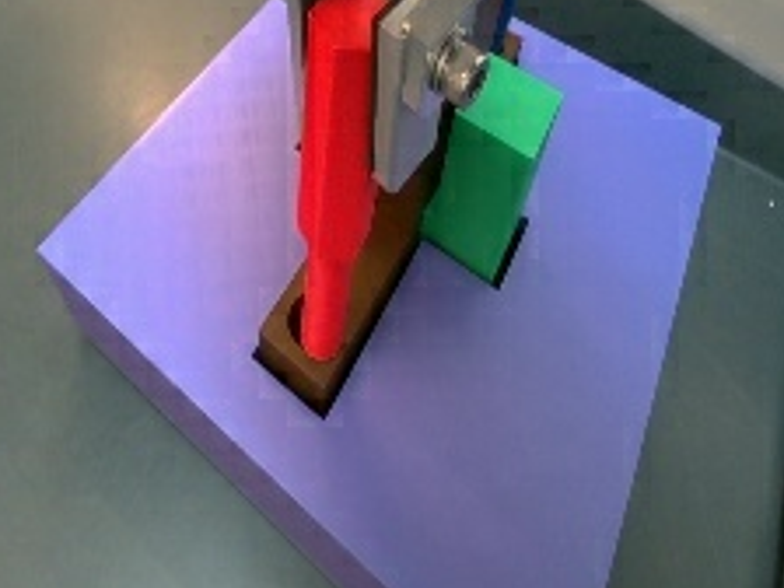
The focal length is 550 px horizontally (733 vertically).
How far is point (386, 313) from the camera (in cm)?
21.7
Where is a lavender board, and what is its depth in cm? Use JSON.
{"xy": [470, 484], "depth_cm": 18.7}
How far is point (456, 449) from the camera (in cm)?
19.3
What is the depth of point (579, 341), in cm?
21.4
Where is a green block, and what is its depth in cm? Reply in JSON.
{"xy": [498, 145], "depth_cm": 18.8}
